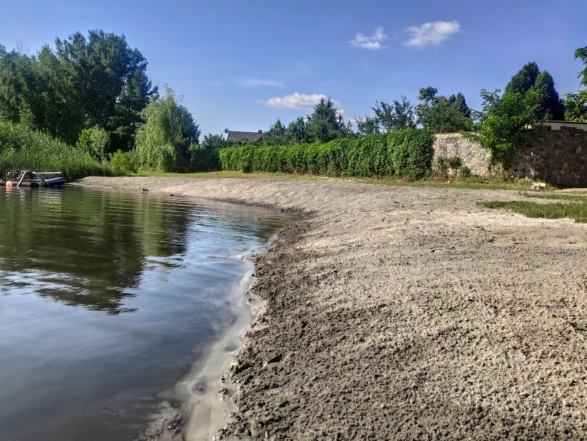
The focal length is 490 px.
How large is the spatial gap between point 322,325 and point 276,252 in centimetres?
442

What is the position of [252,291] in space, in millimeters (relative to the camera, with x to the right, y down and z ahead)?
(-544, 930, 6337)

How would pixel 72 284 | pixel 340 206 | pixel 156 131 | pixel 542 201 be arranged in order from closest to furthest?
pixel 72 284 → pixel 542 201 → pixel 340 206 → pixel 156 131

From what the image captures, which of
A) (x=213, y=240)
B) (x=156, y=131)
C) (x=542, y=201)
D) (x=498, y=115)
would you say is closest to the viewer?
(x=213, y=240)

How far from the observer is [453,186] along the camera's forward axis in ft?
65.3

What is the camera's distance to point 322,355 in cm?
388

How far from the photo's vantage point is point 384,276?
18.5 feet

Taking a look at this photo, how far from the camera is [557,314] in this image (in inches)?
153

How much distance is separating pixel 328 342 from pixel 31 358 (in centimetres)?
244

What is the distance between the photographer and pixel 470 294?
455cm

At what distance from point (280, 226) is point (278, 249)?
14.8ft

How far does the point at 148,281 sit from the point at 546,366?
16.3ft

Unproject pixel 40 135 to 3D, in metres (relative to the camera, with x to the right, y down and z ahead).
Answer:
(-18.70, -6.28, 35.17)

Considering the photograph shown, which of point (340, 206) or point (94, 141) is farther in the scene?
point (94, 141)

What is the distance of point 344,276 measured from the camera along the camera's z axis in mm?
6062

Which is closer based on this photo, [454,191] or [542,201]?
[542,201]

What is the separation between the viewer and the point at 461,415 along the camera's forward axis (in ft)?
9.40

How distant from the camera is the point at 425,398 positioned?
3.06 meters

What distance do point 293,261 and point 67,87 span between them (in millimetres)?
56791

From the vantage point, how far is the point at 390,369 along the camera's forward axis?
348 centimetres

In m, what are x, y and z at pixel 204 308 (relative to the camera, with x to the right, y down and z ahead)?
(-1.04, 1.02, 5.58)

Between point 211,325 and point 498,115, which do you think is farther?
point 498,115

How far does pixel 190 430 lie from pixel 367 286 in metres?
2.83
